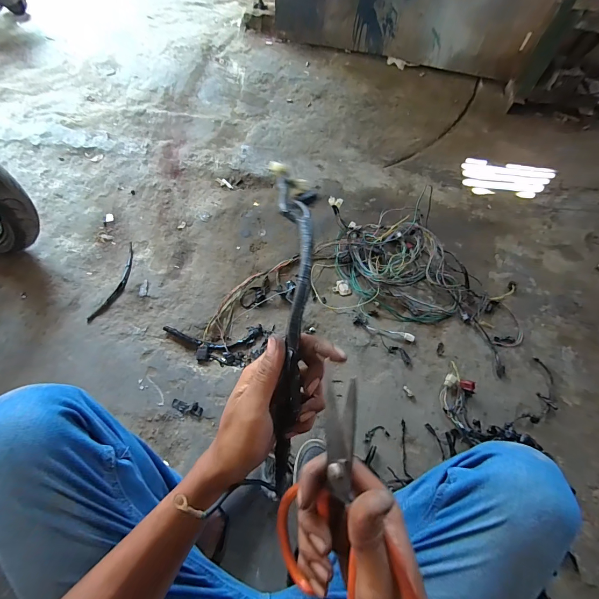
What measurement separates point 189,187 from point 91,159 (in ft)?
1.301

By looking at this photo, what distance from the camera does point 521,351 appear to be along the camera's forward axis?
87.8cm

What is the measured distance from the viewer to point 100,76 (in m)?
1.447

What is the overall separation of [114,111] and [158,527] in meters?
1.604

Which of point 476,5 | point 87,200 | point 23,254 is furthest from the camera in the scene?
point 476,5

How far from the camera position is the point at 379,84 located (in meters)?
1.414

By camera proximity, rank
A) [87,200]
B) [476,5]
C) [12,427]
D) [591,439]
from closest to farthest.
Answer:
[12,427] → [591,439] → [87,200] → [476,5]

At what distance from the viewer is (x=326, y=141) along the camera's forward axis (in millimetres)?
1253

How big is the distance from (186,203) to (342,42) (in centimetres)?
109.6

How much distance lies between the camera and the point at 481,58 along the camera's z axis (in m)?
1.363

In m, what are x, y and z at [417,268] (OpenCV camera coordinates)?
(0.365, -0.097, 0.986)

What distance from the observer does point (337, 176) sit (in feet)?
3.850

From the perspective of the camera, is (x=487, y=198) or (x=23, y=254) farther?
(x=487, y=198)

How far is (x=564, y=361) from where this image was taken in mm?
874

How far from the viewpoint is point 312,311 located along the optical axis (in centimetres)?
92.8

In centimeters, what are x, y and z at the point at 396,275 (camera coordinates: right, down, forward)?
(28.7, -7.2, 94.3)

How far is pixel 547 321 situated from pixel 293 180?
2.997 feet

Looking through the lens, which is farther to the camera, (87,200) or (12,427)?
(87,200)

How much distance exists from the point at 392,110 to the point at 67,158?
129.4 cm

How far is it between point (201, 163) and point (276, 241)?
0.455 metres

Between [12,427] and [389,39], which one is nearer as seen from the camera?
[12,427]

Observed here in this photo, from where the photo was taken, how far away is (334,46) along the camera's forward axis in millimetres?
1491

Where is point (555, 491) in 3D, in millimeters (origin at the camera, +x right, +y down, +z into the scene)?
(261, 196, 326)
